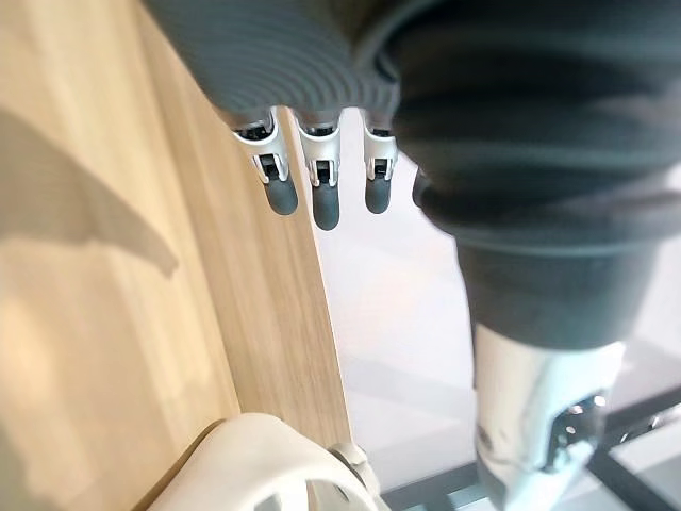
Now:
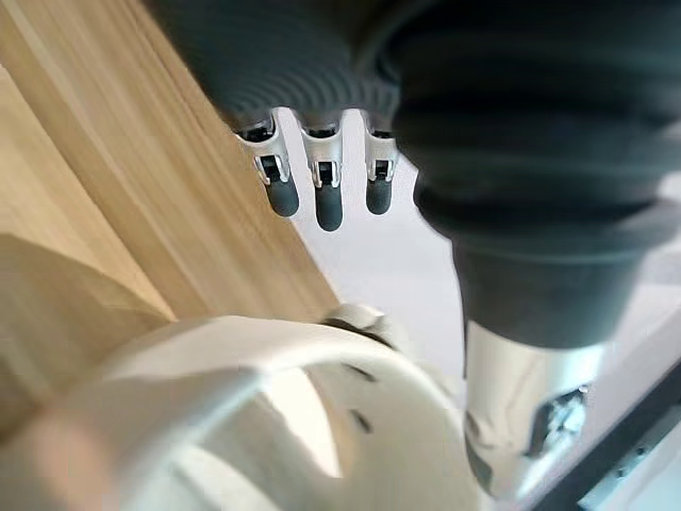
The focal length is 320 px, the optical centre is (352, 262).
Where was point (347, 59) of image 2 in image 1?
on the gripper
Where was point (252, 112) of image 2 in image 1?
on the gripper
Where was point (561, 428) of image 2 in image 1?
moved
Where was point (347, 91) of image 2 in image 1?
on the gripper
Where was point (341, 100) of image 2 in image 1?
on the gripper
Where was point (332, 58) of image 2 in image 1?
on the gripper
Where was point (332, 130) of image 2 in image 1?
on the gripper
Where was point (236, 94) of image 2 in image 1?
on the gripper
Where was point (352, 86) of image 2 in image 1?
on the gripper
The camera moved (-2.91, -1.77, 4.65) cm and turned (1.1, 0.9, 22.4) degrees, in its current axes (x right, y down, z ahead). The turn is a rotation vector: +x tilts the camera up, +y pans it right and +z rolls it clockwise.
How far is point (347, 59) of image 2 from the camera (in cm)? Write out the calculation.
Same point in image 1: it moves with the camera, so can't triangulate
Depth ≈ 6.1 cm
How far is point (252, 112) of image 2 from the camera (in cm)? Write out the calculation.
Same point in image 1: it moves with the camera, so can't triangulate
Depth ≈ 8.2 cm
